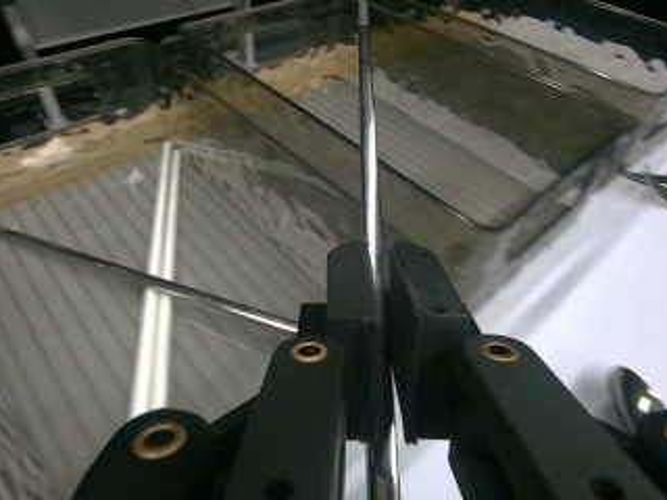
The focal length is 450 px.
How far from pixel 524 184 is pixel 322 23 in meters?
0.217

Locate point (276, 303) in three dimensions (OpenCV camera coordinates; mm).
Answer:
(-31, 29, 246)

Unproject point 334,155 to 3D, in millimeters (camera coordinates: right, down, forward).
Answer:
(1, -49, 236)

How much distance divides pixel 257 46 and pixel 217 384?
0.268 m

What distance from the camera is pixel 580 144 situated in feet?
0.942

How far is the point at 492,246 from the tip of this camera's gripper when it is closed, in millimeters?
103

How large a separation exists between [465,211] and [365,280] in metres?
0.239

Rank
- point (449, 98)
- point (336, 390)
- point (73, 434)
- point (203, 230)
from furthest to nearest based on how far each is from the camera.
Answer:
point (449, 98)
point (203, 230)
point (73, 434)
point (336, 390)

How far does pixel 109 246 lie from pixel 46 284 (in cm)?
3.8

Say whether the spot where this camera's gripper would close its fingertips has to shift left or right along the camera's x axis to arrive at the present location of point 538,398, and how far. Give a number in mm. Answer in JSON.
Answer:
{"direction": "right", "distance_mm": 17}

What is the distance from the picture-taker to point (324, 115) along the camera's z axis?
15.05 inches

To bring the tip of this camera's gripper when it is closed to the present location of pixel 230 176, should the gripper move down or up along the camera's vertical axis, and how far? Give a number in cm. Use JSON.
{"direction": "up", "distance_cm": 5.4}

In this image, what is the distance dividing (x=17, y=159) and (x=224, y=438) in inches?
11.64

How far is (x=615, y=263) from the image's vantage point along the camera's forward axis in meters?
0.286

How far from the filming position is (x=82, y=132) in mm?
299

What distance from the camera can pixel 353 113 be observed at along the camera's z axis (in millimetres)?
387

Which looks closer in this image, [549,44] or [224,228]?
[224,228]

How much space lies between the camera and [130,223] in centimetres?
27.9

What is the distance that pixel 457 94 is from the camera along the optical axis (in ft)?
1.128

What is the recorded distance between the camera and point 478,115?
1.110ft

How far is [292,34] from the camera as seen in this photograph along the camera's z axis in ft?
1.229

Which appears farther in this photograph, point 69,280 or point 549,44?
point 549,44

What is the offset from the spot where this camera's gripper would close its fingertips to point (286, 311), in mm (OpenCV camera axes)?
(-35, 25, 130)

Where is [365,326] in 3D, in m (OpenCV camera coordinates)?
(0.005, 0.013, 0.077)

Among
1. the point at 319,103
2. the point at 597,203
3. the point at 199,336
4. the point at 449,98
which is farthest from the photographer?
the point at 319,103

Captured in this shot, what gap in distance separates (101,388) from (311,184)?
0.136 m

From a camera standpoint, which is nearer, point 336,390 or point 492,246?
point 336,390
